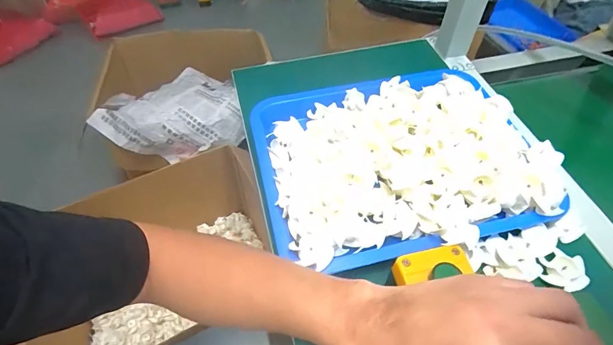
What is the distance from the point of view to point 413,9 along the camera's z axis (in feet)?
3.427

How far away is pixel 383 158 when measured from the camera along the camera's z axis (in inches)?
16.47

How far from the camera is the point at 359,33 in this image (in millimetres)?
1216

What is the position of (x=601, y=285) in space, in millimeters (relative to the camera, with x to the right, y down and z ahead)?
(288, 111, 356)

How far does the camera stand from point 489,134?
417mm

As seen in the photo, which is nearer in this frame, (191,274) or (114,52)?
(191,274)

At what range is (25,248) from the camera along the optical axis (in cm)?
23.6

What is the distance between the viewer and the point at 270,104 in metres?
0.498

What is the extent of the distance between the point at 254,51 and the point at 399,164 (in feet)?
3.350

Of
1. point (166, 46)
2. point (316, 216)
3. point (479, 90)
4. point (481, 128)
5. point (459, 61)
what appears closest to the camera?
point (316, 216)

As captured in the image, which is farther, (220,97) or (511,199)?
(220,97)

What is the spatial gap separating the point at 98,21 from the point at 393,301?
2377 millimetres

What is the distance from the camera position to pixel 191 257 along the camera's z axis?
1.002 feet

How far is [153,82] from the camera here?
54.40 inches

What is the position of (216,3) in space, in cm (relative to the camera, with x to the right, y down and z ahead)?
(-54.9, -103.6, 223.5)

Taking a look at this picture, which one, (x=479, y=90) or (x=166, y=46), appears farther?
(x=166, y=46)

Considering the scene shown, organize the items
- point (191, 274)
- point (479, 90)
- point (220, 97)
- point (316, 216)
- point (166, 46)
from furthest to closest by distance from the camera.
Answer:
point (166, 46) → point (220, 97) → point (479, 90) → point (316, 216) → point (191, 274)

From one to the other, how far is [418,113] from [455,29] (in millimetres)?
227

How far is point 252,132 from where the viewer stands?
483mm

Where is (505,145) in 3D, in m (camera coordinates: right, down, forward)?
(0.229, -0.031, 0.419)

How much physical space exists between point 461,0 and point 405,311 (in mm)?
490

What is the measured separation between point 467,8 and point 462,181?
0.309 m

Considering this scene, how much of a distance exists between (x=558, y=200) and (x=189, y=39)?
1123 mm
